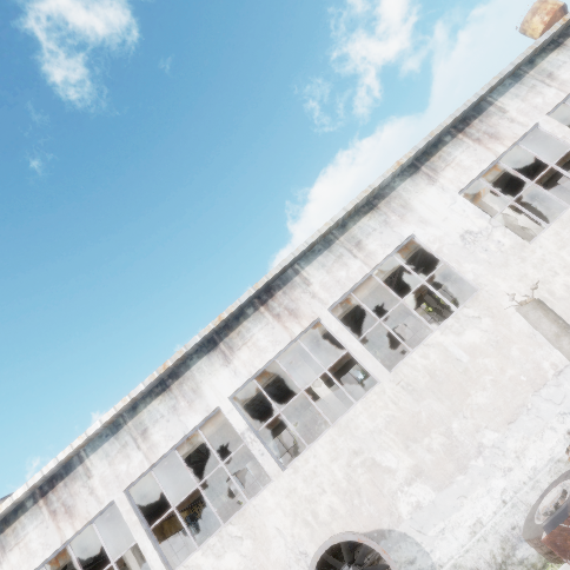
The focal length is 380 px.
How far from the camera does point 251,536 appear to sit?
9961 millimetres

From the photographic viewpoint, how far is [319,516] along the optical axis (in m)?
9.91

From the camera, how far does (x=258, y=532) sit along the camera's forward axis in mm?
9966

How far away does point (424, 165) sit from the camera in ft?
43.2

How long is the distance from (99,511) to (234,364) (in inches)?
229

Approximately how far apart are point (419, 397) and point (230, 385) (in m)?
5.49

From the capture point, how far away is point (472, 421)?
10215 millimetres

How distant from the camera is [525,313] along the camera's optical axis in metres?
6.45

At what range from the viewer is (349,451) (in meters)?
10.4

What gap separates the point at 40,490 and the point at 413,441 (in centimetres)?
1129

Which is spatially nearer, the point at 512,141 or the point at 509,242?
the point at 509,242

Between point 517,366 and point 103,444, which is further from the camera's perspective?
point 103,444

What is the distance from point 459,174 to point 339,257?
15.8 feet

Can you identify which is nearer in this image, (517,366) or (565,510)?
(565,510)

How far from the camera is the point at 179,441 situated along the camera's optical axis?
11165 millimetres

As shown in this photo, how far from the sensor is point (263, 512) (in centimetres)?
1012

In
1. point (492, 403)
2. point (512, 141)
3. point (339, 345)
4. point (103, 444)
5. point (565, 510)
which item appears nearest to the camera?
point (565, 510)

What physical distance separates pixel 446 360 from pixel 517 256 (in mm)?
3870

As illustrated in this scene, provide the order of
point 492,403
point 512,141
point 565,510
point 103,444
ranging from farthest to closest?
point 512,141, point 103,444, point 492,403, point 565,510

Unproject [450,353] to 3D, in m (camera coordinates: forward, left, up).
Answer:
(10.90, -4.64, -1.97)

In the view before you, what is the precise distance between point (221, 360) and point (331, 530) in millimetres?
5499

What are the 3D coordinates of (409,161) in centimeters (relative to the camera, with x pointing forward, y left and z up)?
(1310, -416, 414)

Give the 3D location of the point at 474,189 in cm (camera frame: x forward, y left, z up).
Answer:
(1577, -758, 385)
